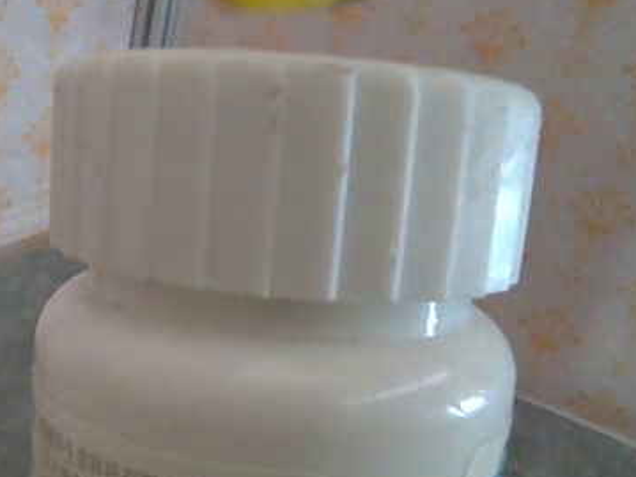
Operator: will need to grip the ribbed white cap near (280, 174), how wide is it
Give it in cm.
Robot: 1.5 cm
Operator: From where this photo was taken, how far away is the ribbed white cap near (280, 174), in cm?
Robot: 4.4 cm
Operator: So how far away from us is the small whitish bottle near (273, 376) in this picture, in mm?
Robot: 47 mm
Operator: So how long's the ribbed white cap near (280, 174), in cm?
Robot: 3.7 cm
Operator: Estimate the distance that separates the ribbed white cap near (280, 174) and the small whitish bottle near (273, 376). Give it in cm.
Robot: 1.3 cm
